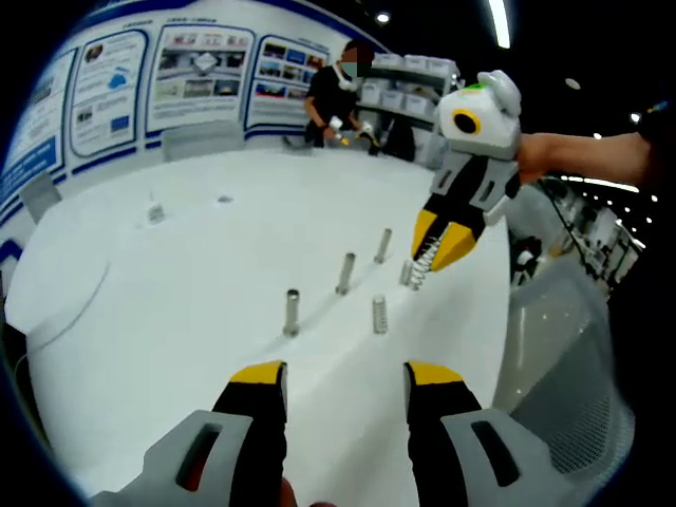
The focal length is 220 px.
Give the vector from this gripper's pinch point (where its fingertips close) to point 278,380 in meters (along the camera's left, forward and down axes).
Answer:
(0.031, -0.032, -0.006)

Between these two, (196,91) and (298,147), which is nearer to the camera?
(298,147)

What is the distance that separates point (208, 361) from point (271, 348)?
0.07m

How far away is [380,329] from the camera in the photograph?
247 millimetres

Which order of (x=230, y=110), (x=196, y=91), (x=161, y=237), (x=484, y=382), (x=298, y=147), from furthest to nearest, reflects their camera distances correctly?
(x=230, y=110)
(x=196, y=91)
(x=298, y=147)
(x=161, y=237)
(x=484, y=382)

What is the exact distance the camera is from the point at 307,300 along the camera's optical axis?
26.8cm

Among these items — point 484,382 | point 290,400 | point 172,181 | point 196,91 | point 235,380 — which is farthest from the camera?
point 196,91

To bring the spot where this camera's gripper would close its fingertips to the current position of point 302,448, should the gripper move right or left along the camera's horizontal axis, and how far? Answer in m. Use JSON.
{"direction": "left", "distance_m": 0.034}

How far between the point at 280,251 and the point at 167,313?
0.19 metres

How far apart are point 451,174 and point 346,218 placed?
0.30 m

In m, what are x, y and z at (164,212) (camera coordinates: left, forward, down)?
(0.375, 0.359, -0.097)

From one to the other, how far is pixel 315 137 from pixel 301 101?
1267mm

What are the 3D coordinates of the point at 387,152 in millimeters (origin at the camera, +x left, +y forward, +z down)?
(-515, 2302, -1197)

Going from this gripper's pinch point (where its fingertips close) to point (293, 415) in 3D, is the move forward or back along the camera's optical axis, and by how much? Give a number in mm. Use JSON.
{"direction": "forward", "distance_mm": 36}

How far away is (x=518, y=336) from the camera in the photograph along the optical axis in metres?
0.28

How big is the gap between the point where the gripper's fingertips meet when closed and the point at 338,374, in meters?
0.10

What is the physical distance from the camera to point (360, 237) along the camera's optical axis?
1.392ft

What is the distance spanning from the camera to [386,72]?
6.605 ft

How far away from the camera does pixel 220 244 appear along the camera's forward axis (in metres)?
0.32

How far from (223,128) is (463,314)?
1.16 meters

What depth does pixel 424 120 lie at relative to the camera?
1.97m

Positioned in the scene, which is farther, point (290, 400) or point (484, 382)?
point (484, 382)

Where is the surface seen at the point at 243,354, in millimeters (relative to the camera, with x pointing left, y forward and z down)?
(95, 189, 93)

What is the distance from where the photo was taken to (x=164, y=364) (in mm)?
148

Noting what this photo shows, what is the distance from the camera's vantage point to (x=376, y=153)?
150.1cm

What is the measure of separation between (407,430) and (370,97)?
3036mm

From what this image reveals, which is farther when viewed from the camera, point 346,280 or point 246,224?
point 246,224
